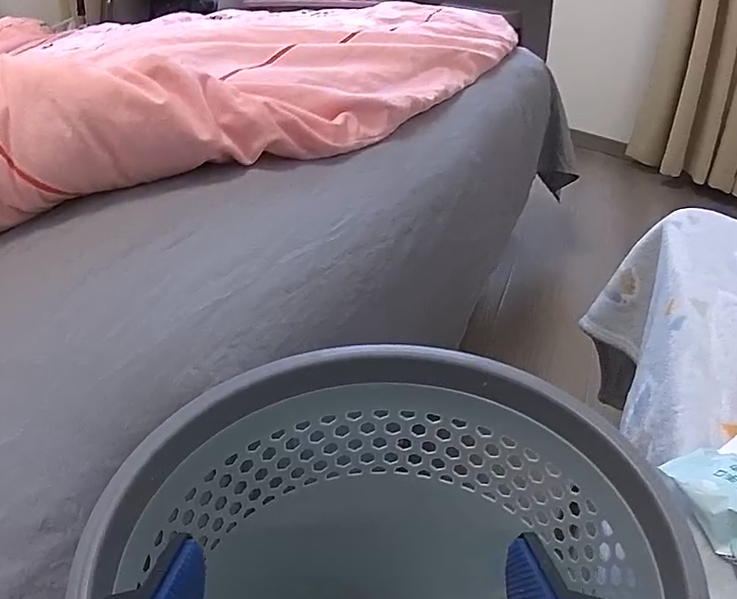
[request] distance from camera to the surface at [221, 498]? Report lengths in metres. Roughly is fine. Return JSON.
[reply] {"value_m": 0.28}
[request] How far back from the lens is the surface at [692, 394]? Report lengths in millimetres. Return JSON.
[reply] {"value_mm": 295}
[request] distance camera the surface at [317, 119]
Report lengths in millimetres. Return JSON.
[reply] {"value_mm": 447}
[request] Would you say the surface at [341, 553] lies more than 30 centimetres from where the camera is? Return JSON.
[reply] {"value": true}
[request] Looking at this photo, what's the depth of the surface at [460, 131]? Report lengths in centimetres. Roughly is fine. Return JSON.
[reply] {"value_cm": 61}
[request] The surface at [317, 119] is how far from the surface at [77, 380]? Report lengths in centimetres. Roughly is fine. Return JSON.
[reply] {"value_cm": 29}
